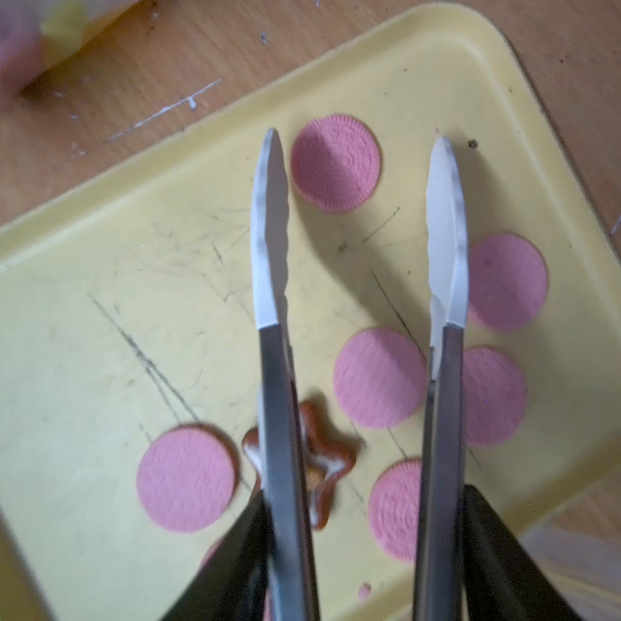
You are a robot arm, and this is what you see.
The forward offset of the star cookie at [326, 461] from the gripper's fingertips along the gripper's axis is 1.7 in.
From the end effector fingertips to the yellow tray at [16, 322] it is 6.8 in.
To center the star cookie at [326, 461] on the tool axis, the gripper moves 0.6 in to the left and 1.4 in down.
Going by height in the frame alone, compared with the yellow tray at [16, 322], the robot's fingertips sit lower.
